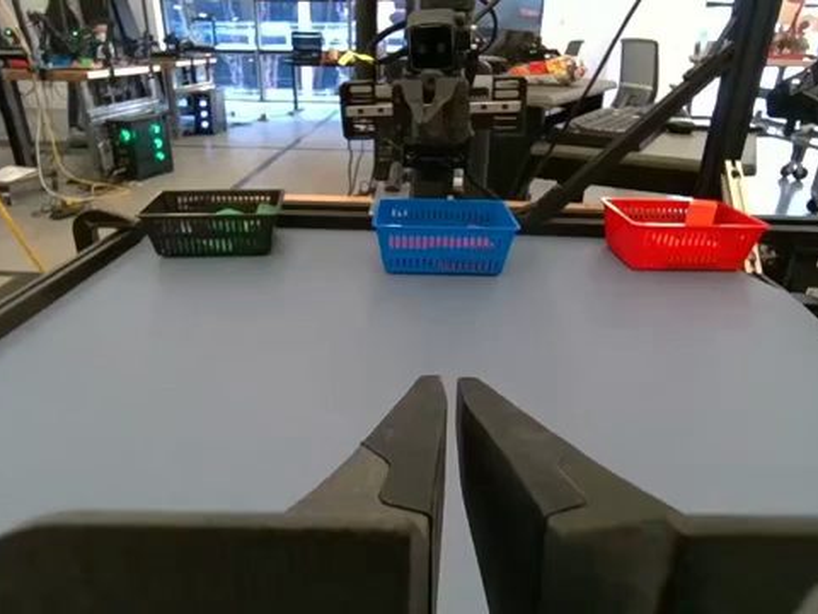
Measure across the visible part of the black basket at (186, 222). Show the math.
True size ≈ 14.4 cm
Edges: (142, 224), (275, 224)
Apparent size = 275 − 142 = 133 px
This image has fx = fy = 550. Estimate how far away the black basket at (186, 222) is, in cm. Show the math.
Depth = focal length × true size ÷ apparent size = 550 × 14.4 ÷ 133 = 59.5 cm
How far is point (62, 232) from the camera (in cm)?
334.0
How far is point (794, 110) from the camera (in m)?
0.76
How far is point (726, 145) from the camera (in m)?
0.68
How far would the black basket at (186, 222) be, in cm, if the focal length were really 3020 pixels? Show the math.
Depth = focal length × true size ÷ apparent size = 3020 × 14.4 ÷ 133 = 327.0 cm
